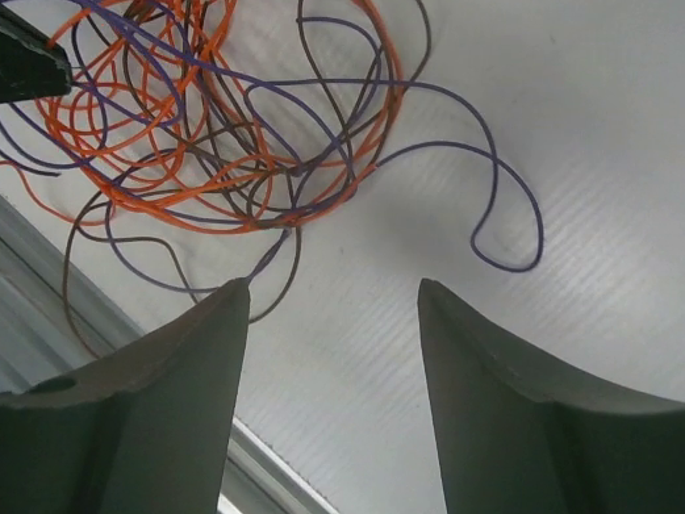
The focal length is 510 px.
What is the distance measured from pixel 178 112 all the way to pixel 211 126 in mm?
16

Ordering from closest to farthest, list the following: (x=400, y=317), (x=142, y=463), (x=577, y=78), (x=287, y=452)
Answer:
(x=142, y=463) < (x=577, y=78) < (x=400, y=317) < (x=287, y=452)

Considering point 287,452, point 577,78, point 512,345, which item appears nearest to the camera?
point 512,345

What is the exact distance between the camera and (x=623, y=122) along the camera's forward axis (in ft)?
0.641

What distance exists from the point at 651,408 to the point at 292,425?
0.686 ft

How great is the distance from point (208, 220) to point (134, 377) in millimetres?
167

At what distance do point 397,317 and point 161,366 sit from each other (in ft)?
0.505

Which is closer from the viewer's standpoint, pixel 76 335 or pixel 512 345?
pixel 512 345

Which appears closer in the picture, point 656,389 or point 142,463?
point 142,463

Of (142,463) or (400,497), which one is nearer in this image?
(142,463)

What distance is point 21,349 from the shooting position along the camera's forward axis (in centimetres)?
28.6

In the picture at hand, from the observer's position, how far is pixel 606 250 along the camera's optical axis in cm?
20.5

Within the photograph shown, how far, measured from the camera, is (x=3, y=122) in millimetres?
263

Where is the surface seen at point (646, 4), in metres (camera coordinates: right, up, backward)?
(0.113, 0.094, -0.187)

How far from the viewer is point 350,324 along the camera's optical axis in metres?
0.236

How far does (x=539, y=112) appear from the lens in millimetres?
202

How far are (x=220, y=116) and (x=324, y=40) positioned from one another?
0.057 metres

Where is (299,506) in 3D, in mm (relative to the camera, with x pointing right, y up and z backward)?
(-21, -125, -260)

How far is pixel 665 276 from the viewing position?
7.93 inches

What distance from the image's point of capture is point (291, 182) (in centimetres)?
23.0

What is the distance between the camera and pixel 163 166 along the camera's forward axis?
24.2cm

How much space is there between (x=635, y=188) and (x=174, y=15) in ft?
0.666

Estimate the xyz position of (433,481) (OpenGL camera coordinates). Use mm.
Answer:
(42, -104, -241)
